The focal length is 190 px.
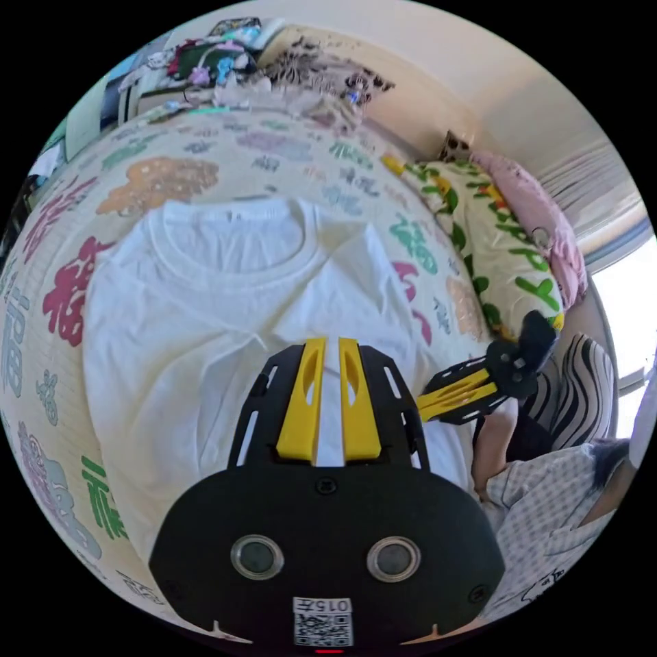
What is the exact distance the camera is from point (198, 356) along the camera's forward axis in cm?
14.6

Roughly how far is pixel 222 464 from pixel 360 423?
14.1 centimetres

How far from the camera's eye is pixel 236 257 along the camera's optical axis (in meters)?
0.193

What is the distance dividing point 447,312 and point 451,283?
120 mm

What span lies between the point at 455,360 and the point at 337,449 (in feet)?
0.954

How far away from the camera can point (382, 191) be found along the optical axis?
0.419 m

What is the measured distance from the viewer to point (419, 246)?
39.3cm

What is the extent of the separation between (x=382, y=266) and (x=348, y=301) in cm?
10.8

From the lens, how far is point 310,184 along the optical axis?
0.984 feet

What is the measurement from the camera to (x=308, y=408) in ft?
0.246

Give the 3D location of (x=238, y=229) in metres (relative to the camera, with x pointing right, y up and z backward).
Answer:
(-0.112, 0.122, -0.205)

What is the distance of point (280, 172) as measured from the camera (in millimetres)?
281

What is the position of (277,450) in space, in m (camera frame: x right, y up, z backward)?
(-0.019, -0.044, -0.059)

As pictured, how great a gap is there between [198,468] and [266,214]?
30.1 cm

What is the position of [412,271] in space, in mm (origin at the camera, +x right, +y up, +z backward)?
(158, 109, -336)

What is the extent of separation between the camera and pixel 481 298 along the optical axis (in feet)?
1.613

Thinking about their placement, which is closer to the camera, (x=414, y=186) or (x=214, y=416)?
(x=214, y=416)

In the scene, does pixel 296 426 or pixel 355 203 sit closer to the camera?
pixel 296 426

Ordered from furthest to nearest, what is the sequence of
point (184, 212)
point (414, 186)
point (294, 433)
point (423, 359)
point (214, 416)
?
point (414, 186), point (423, 359), point (184, 212), point (214, 416), point (294, 433)

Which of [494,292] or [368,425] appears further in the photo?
[494,292]

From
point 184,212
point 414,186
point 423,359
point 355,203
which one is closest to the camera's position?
point 184,212

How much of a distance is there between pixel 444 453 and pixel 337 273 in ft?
1.088

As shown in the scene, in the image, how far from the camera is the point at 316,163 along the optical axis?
1.126ft
